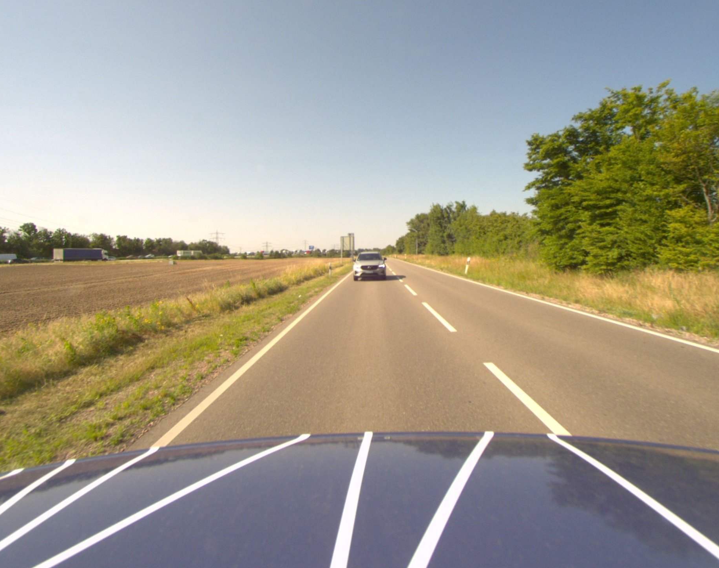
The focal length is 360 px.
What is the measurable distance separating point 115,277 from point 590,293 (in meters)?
43.9

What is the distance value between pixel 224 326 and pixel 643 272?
42.3ft

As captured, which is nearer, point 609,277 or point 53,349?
point 53,349

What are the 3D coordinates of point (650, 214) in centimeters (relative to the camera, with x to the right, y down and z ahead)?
(892, -212, 1055)

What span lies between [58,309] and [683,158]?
24.4m

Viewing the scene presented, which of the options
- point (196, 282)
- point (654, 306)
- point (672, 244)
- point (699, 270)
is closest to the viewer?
point (654, 306)

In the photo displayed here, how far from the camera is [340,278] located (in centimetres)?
2363

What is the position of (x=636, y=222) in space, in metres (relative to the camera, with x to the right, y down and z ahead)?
(9.21, -2.05, 11.47)

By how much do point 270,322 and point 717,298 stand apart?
10976mm

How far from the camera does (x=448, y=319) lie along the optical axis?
28.2ft

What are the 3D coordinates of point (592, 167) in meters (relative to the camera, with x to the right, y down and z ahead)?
(8.99, -4.51, 13.17)

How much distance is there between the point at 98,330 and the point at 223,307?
11.3 feet

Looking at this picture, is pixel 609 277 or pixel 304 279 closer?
pixel 609 277

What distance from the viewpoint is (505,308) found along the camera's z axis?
9919 millimetres

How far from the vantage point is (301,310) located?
1111 centimetres

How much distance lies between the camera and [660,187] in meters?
10.3

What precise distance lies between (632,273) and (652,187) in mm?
2808

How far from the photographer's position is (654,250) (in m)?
10.9

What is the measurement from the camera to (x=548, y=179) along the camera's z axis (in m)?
16.5

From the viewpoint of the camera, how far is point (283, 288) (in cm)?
1800

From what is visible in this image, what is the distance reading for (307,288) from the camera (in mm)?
18061

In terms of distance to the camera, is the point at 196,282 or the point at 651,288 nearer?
the point at 651,288

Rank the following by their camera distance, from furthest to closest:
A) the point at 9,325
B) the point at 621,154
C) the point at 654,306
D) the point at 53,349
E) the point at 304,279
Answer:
the point at 304,279
the point at 9,325
the point at 621,154
the point at 654,306
the point at 53,349
